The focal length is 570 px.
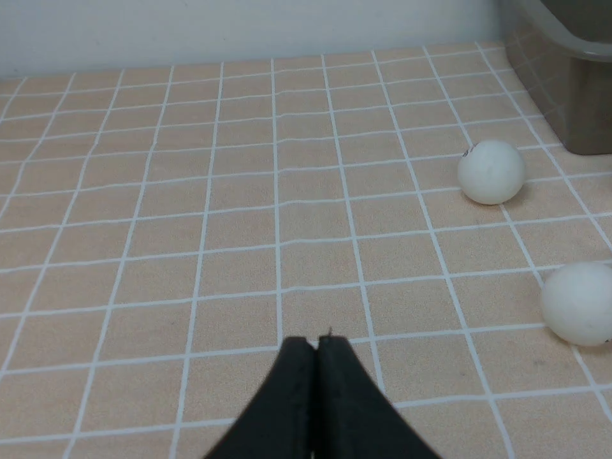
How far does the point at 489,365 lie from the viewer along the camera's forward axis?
278mm

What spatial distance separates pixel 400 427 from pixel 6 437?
0.825 feet

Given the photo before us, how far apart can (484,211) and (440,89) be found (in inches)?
6.33

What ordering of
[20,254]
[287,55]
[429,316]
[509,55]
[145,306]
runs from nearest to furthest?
[429,316], [145,306], [20,254], [509,55], [287,55]

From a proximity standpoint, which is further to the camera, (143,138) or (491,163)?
(143,138)

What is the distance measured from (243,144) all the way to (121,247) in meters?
0.131

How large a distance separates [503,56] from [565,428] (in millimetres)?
369

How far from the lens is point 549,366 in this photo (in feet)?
0.903

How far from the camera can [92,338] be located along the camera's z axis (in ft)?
1.016

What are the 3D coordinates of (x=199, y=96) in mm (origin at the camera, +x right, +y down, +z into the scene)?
(-94, -117, 509)

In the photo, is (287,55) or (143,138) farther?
(287,55)

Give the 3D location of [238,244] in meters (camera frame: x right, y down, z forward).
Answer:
(-0.042, 0.009, 0.359)

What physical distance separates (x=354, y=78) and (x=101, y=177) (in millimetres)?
232

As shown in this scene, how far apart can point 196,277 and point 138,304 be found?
0.036 m

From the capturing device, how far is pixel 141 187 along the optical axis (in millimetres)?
412

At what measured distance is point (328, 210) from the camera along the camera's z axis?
37.7 cm

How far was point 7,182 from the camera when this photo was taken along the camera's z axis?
429 millimetres

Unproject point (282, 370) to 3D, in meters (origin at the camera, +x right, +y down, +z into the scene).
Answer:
(-0.004, 0.024, 0.098)

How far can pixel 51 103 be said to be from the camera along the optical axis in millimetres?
520

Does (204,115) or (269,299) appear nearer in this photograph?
(269,299)

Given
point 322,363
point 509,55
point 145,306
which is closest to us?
point 322,363

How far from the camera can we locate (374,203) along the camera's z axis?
379 millimetres

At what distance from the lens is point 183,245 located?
362mm
